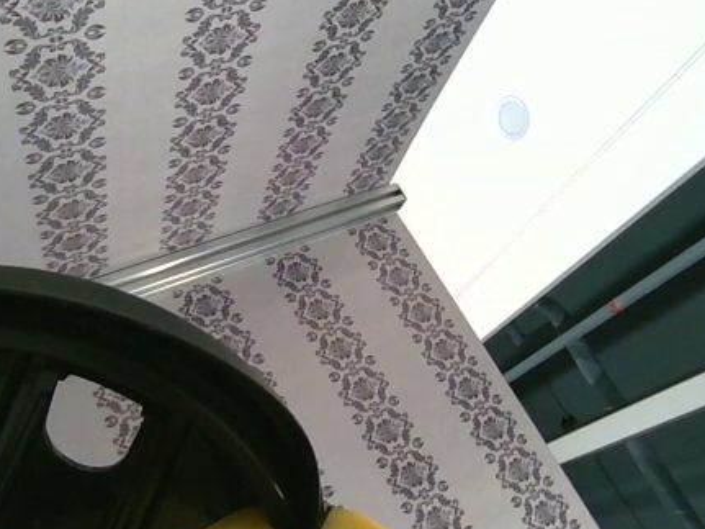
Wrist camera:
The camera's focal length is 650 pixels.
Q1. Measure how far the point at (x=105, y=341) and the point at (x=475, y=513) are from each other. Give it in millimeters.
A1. approximately 804 mm

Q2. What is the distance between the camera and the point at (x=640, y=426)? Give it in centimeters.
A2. approximately 247.7 cm

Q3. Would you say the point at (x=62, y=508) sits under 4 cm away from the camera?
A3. no

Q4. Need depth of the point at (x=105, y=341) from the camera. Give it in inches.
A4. approximately 3.1 in

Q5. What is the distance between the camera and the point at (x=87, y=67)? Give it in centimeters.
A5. approximately 48.8 cm

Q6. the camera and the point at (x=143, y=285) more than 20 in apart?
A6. yes

